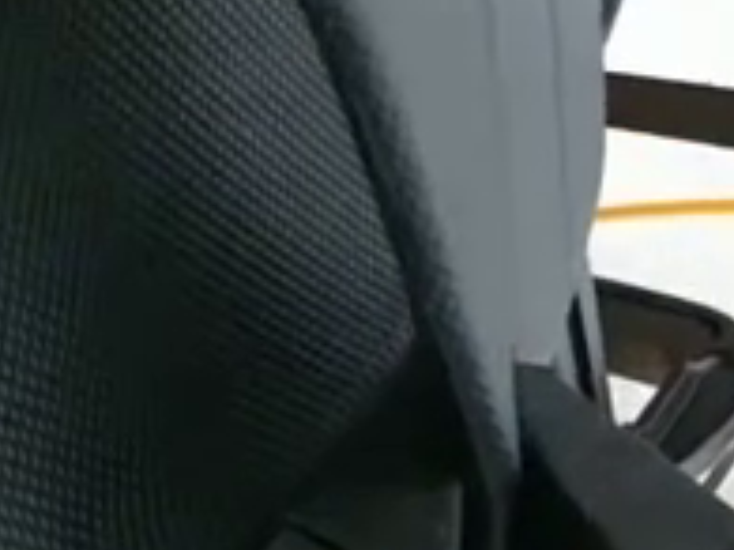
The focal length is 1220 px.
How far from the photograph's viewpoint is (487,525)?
0.09 m

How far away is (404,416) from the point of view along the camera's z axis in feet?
0.31

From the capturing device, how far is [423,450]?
0.09 metres

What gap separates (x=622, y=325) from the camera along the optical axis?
335mm
